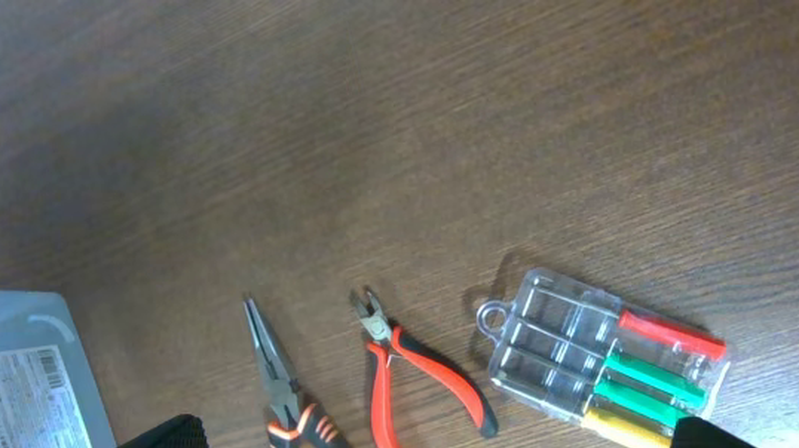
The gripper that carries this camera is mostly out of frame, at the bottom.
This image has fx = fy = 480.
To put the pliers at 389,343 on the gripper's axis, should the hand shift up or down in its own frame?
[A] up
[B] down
B
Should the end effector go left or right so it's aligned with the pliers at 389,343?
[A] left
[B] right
A
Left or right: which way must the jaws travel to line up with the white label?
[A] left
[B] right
A
